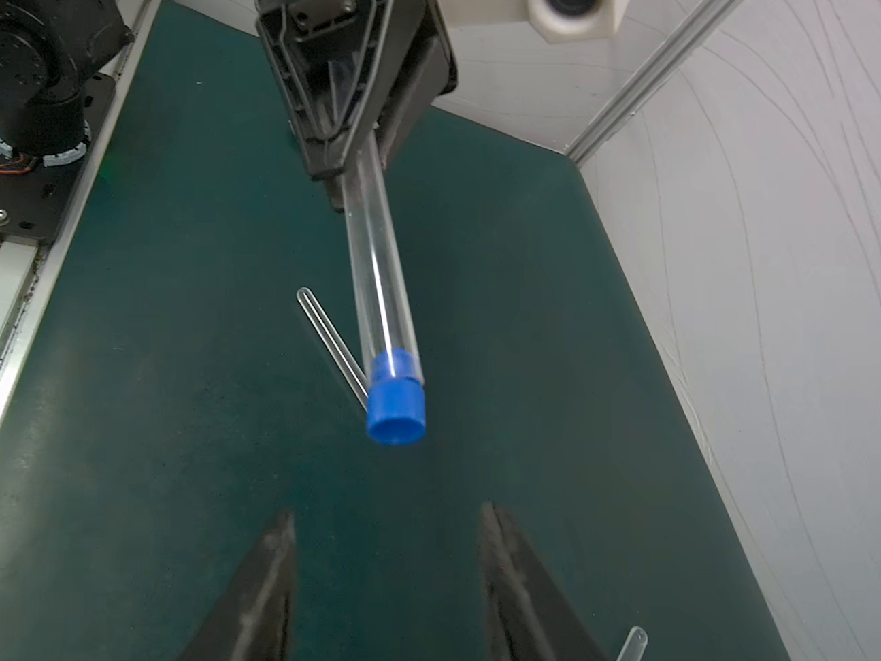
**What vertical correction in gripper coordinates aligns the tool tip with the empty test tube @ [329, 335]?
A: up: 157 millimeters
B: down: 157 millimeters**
B

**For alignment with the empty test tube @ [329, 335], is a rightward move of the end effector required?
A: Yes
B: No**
B

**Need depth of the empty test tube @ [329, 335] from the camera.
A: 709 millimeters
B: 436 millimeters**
B

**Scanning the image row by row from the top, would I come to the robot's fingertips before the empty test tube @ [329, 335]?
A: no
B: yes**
A

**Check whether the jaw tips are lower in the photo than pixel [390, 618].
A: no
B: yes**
A

